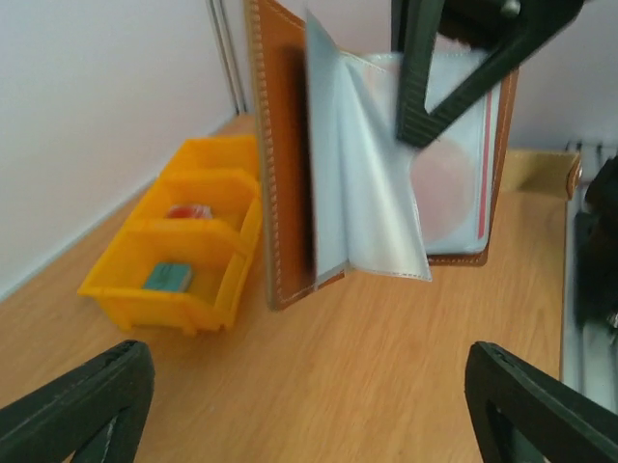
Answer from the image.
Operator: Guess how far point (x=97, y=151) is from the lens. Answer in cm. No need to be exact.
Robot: about 66 cm
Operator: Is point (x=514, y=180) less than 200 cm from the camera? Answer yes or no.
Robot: yes
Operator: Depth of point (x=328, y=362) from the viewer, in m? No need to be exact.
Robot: about 0.42 m
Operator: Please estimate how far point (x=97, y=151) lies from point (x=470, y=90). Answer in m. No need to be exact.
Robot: about 0.67 m
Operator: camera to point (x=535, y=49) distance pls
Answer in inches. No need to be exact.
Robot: about 6 in
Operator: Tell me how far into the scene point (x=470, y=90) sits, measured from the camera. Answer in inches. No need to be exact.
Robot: about 6 in
